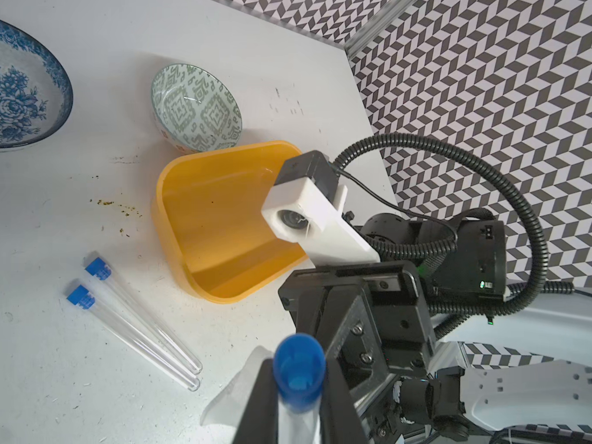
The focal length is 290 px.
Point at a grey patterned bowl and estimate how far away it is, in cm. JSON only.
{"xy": [198, 117], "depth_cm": 42.7}
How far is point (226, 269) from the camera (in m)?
0.402
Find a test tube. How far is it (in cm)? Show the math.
Location: (80, 296)
Endpoints: (73, 290), (197, 388)
Size in pixels = √((197 - 73)² + (388 - 290)²) = 158 px
Real size ≈ 16.8 cm
Depth = focal length × real size / size in pixels = 290 × 16.8 / 158 = 30.8 cm
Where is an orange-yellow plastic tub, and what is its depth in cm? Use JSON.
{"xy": [227, 255], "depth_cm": 40.9}
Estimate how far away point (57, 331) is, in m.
0.273
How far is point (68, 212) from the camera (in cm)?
30.5
